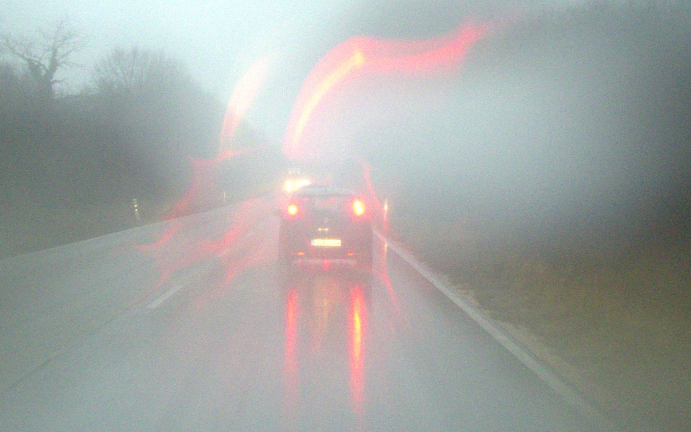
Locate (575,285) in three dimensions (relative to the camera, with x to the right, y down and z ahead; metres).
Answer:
(2.94, 0.89, 18.41)

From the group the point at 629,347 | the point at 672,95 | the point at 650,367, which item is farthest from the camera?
the point at 672,95

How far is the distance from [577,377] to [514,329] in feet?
12.6

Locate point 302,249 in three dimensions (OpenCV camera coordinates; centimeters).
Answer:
(-73, 57, 2425)

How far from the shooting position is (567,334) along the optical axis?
48.4 ft

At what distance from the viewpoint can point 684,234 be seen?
80.3 ft

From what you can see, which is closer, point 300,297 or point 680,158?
point 300,297

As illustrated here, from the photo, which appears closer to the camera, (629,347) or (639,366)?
(639,366)

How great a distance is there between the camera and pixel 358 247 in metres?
24.2

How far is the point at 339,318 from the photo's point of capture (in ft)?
79.3

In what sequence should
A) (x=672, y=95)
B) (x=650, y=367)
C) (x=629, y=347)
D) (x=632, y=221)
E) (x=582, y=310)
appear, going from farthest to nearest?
1. (x=632, y=221)
2. (x=672, y=95)
3. (x=582, y=310)
4. (x=629, y=347)
5. (x=650, y=367)

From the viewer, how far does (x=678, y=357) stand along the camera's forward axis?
502 inches

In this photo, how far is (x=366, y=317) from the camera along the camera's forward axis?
79.1 feet

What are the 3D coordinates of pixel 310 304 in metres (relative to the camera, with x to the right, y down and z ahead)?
(-0.58, 1.48, 24.23)

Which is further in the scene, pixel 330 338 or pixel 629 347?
pixel 330 338

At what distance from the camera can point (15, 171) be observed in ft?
140

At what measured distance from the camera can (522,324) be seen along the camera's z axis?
53.7 ft

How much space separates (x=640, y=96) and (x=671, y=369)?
16225mm

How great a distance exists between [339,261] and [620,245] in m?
10.3

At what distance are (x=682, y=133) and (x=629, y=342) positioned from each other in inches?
571

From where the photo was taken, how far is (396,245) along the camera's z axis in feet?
79.9

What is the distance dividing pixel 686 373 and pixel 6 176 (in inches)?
1342

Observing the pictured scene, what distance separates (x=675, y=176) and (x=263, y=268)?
23.1 ft
